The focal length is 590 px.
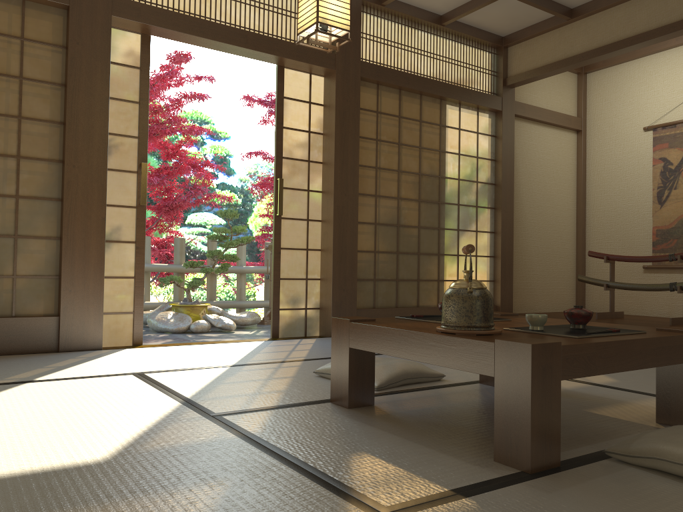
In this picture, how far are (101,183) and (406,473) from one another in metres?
3.09

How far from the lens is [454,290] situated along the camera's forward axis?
1961 millimetres

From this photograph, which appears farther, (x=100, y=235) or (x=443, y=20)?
(x=443, y=20)

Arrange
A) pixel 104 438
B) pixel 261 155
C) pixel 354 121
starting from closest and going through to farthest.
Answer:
pixel 104 438 < pixel 354 121 < pixel 261 155

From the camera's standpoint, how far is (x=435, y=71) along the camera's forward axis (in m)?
5.68

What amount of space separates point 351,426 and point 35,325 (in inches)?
101

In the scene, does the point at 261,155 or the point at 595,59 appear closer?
the point at 595,59

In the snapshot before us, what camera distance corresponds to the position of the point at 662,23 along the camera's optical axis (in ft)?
15.7

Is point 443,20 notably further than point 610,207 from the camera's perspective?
No

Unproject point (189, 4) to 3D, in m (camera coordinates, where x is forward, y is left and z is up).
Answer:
(4.33, 1.11, 1.84)

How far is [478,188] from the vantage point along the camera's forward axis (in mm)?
5994

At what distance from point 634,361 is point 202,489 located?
1363 millimetres

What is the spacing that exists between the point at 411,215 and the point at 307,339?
1.61 metres

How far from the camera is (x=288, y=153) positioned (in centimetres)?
491

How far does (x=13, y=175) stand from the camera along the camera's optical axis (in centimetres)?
369

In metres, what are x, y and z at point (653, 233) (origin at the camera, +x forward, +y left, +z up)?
(6.16, -3.25, 0.23)

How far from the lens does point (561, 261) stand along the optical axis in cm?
670

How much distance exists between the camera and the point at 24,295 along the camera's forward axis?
12.2ft

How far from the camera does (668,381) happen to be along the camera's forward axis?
7.05 ft

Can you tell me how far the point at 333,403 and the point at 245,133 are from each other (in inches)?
372

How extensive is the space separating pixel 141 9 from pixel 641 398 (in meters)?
3.84

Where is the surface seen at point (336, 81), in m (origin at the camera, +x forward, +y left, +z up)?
(4.94, 0.04, 1.46)

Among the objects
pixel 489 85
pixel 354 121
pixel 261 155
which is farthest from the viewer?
pixel 261 155
